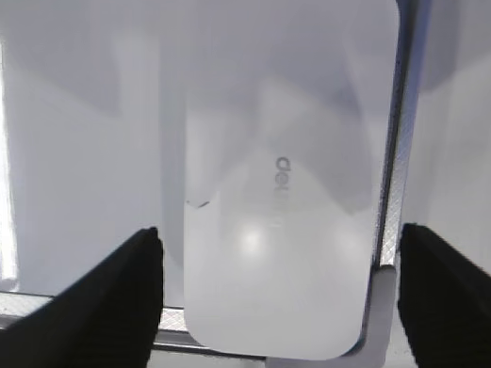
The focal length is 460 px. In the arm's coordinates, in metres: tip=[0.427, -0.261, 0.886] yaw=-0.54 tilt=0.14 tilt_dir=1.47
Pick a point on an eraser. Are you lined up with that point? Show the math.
Eraser: pixel (286, 166)
Where the gripper would land: (282, 212)
Offset right in the picture ≈ 0.001 m
Offset up in the picture ≈ 0.016 m
Picture right, in the arm's axes = (cos(yaw), sin(yaw)) = (cos(-0.54), sin(-0.54)) = (0.858, -0.514)
Picture up, in the arm's axes = (-sin(yaw), cos(yaw)) = (0.514, 0.858)
Move = offset right · picture right + offset up · picture up = 0.001 · (0.858, -0.514) + 0.016 · (0.514, 0.858) = (0.009, 0.013) m
Target = tip + move = (0.427, -0.261) + (0.009, 0.013) = (0.436, -0.248) m
Length of the move = √(0.009² + 0.013²) = 0.016 m
Lined up (within 0.02 m)? 0.016 < 0.02, so yes
